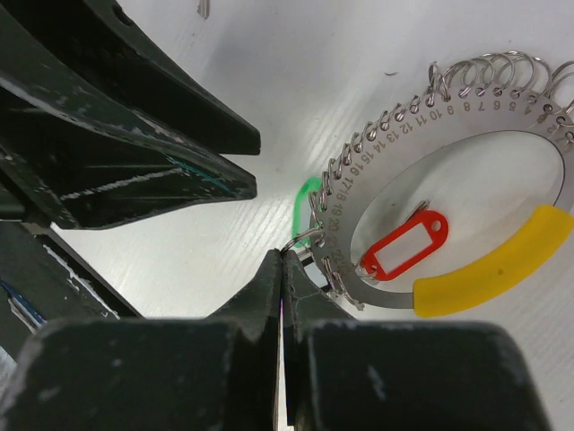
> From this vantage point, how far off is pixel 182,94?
It's roughly 6.0 in from the lens.
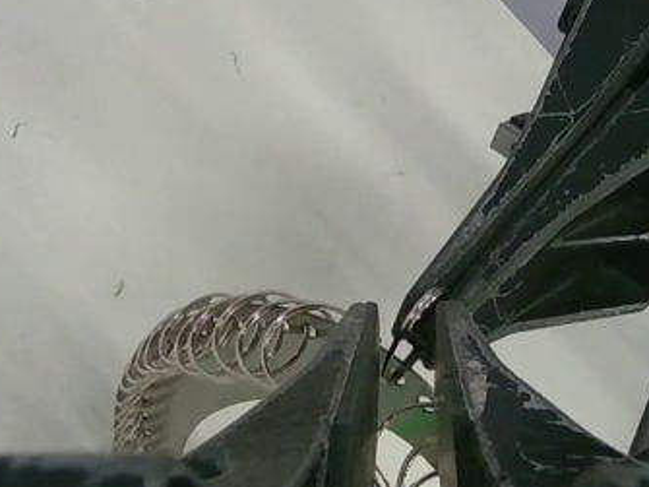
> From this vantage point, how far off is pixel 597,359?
It's roughly 17.6 in from the lens.
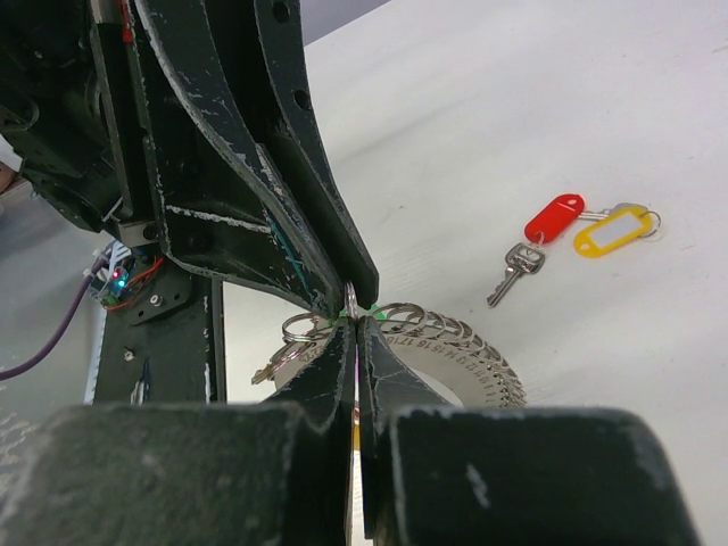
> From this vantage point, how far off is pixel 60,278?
It's roughly 19.8 in from the lens.
